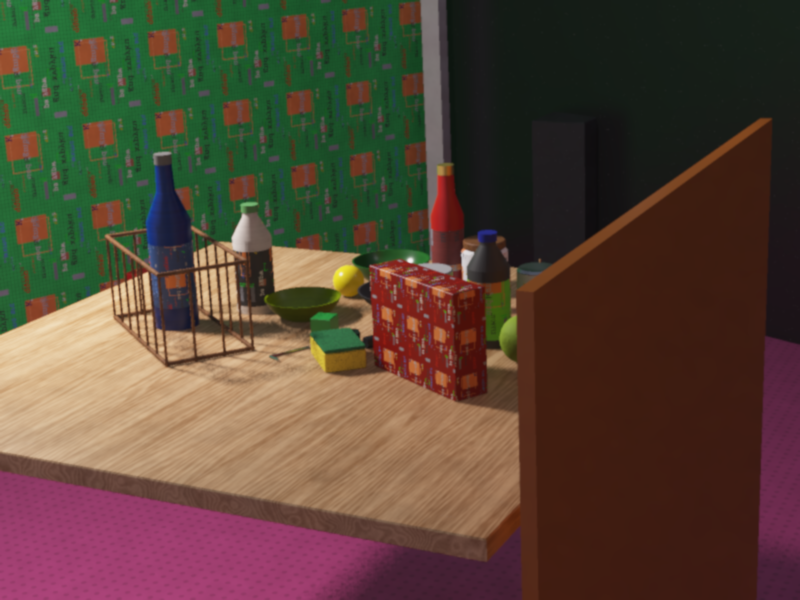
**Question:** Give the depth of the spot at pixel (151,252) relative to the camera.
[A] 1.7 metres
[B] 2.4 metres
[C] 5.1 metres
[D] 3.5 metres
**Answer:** [B]

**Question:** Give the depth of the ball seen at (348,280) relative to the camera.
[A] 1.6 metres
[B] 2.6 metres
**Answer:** [B]

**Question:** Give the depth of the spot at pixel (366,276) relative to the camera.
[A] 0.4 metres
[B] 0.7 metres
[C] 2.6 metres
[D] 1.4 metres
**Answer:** [C]

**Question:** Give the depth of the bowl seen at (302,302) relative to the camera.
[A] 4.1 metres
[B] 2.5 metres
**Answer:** [B]

